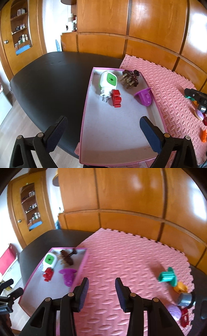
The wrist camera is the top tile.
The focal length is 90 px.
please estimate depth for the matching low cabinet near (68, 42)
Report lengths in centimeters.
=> Estimated at 66.8 cm.
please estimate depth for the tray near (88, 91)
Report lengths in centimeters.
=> Estimated at 22.4 cm.
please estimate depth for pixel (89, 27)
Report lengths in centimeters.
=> Estimated at 52.8 cm.
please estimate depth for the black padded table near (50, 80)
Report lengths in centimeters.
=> Estimated at 36.6 cm.
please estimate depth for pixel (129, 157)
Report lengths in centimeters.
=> Estimated at 12.1 cm.
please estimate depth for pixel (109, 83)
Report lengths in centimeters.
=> Estimated at 23.3 cm.
